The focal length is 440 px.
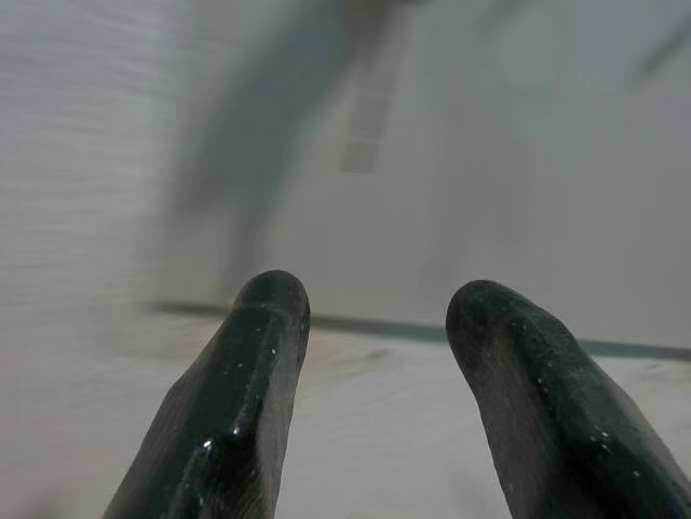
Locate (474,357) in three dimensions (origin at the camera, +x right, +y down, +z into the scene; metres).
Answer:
(0.025, 0.021, 0.089)

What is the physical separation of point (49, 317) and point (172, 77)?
4.54 inches

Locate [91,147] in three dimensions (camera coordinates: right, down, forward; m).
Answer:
(-0.099, -0.041, 0.158)

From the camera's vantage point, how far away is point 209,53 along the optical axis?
15.3 cm

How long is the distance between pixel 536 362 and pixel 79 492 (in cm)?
26.2

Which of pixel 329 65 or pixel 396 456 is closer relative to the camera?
pixel 329 65

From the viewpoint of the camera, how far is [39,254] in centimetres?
16.9

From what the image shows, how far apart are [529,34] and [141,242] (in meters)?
0.183

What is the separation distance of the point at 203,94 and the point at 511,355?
0.142 meters

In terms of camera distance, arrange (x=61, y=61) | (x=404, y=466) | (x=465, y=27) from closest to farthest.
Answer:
(x=61, y=61) < (x=465, y=27) < (x=404, y=466)

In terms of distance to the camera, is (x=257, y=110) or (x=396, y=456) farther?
(x=396, y=456)

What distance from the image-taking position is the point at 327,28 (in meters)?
0.157

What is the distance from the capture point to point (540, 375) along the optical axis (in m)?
0.064

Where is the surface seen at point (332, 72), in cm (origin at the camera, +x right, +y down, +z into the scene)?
(-0.8, -7.1, 16.4)

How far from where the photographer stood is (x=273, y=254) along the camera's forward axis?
0.618ft

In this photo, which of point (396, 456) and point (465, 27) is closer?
point (465, 27)

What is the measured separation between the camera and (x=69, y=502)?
227 mm

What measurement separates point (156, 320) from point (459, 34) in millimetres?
178

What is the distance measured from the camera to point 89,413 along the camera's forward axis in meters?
0.205

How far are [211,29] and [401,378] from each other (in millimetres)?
195

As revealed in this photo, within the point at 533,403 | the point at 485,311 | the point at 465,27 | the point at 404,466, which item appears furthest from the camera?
the point at 404,466

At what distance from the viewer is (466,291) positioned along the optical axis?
97 millimetres

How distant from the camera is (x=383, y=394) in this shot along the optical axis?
248 millimetres
